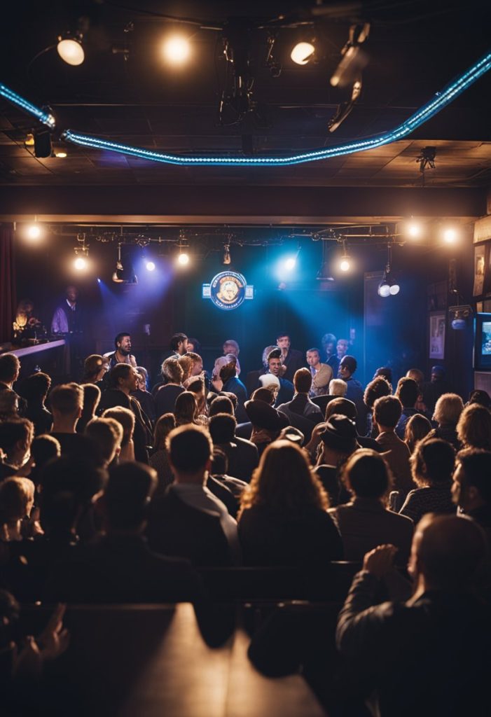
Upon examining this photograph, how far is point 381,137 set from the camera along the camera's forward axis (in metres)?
5.06

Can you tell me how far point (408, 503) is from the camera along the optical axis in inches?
122

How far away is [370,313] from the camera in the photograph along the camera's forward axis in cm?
1346

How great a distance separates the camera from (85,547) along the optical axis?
2.03m

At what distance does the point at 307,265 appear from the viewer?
1368cm

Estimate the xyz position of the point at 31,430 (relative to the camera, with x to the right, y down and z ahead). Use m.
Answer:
(-1.23, 0.41, 3.50)

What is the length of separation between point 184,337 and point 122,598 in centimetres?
595

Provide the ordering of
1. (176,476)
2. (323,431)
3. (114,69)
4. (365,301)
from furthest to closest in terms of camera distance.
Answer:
1. (365,301)
2. (114,69)
3. (323,431)
4. (176,476)

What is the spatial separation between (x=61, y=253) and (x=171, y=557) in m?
12.6

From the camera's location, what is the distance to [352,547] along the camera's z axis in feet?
8.92

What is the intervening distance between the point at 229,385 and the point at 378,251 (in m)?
7.78

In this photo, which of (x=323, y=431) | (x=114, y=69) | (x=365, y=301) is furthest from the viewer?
(x=365, y=301)

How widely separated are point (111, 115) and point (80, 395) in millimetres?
3024

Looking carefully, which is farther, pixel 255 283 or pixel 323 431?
pixel 255 283

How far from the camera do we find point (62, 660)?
70.9 inches

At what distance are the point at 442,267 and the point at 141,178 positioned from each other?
18.2ft

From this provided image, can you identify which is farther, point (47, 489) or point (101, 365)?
point (101, 365)

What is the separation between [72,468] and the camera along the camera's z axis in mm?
2207

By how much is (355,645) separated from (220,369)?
509 cm

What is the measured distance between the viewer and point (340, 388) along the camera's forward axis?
6.14 meters

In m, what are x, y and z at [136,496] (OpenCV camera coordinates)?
(-0.36, 0.45, 1.98)

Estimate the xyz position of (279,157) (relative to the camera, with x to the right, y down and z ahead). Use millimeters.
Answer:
(321, -1880, 5695)
